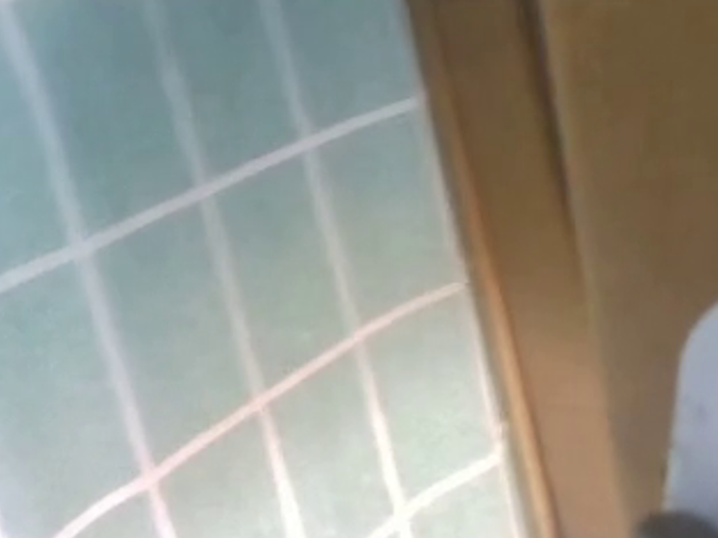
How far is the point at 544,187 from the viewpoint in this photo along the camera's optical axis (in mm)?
365

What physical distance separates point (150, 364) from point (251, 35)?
0.08 meters

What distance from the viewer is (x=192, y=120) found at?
11.68 inches

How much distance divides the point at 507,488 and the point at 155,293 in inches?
5.84

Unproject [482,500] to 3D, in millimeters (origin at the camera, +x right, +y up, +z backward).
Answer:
(34, -63, -380)

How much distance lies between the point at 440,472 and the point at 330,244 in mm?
73

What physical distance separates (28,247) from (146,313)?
1.29 inches

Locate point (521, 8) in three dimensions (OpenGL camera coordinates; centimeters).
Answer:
(4.0, 6.4, -35.3)

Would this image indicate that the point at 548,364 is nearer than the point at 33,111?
No

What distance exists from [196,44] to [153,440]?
86 mm

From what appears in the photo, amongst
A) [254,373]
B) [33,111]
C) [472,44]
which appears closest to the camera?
[33,111]

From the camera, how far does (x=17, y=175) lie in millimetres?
255

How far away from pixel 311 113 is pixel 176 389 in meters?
0.08

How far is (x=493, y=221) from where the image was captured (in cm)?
37.7

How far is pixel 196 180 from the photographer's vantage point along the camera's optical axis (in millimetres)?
296

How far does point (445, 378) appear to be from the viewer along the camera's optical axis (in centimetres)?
37.0

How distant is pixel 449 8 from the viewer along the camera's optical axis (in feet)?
1.20

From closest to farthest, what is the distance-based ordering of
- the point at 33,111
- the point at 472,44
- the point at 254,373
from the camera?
1. the point at 33,111
2. the point at 254,373
3. the point at 472,44

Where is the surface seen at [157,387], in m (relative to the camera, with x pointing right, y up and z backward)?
(-0.041, -0.024, -0.280)

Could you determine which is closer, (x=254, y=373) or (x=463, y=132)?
(x=254, y=373)

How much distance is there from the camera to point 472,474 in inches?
14.87

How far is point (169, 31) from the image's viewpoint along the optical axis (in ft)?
0.96

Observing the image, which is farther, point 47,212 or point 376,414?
point 376,414
